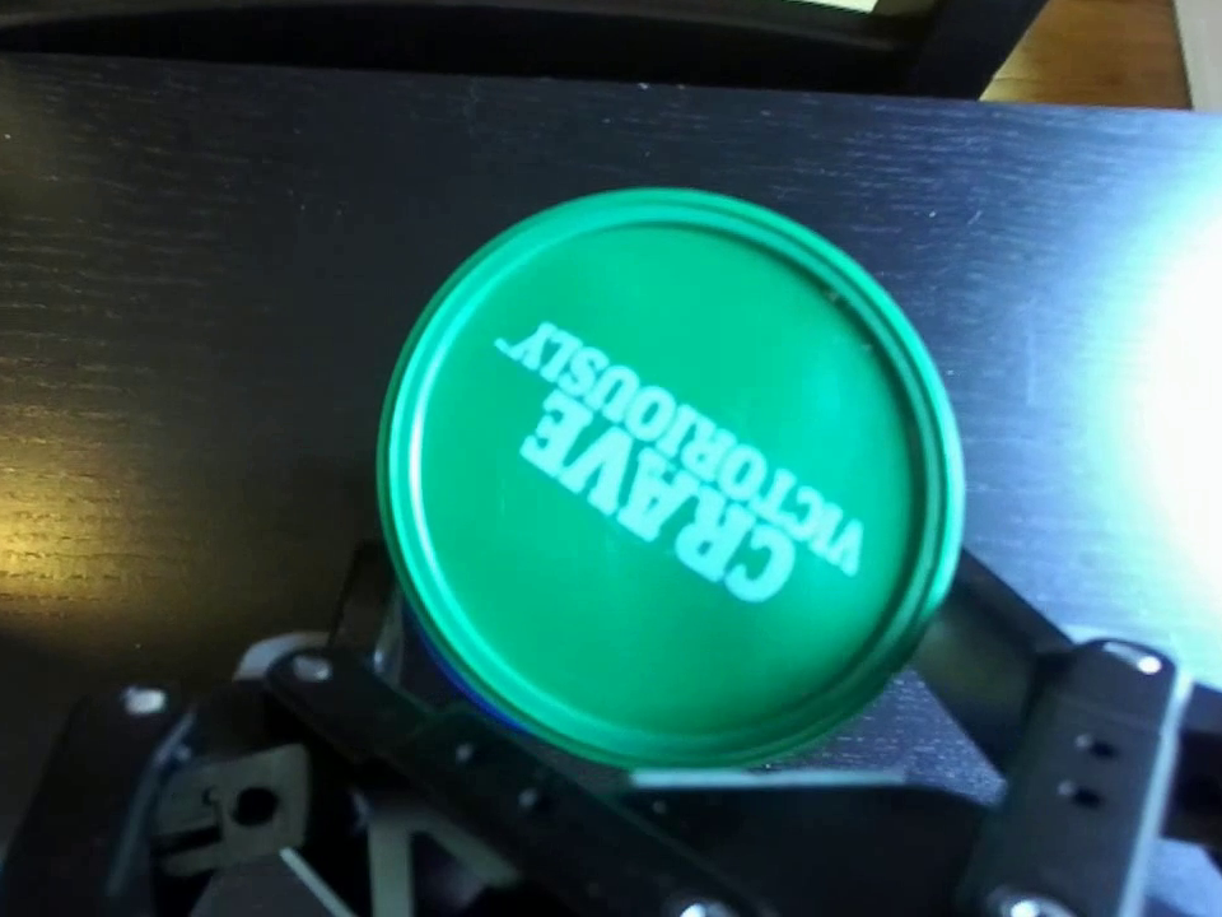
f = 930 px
Query: The green lid less wide than 50 mm?
Result: no
